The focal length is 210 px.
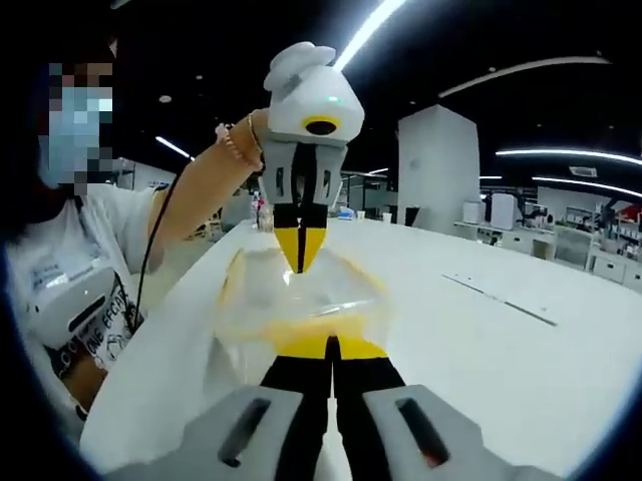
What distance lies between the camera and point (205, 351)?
173 millimetres

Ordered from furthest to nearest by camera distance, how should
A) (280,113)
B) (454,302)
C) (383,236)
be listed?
1. (383,236)
2. (454,302)
3. (280,113)

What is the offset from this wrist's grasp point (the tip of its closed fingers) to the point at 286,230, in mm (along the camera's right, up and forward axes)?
(-55, 68, 67)

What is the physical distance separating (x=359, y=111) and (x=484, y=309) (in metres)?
0.335

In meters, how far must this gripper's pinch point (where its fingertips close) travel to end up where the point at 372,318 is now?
0.156

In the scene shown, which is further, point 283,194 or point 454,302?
point 454,302

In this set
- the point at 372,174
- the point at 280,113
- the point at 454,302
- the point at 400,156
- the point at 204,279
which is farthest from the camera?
the point at 372,174

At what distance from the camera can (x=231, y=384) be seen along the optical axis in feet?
0.453

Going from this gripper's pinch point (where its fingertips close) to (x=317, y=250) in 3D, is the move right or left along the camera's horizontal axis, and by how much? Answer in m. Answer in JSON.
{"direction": "left", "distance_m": 0.026}

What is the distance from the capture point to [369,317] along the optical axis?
0.274m

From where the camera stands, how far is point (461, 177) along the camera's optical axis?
279.9 cm

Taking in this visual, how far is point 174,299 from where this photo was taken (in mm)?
269

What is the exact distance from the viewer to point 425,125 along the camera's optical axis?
9.216 feet

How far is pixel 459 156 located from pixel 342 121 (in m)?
3.545

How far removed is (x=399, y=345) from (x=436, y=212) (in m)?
3.106

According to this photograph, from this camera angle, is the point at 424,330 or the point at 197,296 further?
the point at 197,296

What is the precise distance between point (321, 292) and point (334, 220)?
1.300 m

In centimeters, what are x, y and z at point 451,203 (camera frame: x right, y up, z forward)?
(182.3, 61.4, 281.8)

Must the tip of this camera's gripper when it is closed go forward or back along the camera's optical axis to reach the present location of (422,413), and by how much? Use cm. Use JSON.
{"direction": "back", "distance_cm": 8.4}

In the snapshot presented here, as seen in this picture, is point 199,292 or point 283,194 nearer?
point 283,194

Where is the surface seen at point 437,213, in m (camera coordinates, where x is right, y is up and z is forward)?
(1.576, 0.451, 2.862)

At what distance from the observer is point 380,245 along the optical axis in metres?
0.777

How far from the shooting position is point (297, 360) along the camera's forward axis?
82 millimetres

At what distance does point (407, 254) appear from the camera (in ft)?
2.133

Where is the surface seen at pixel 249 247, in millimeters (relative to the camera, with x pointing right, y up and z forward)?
(-284, -10, 682)

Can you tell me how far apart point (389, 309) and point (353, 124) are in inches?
9.85

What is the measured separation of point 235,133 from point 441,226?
317.4 centimetres
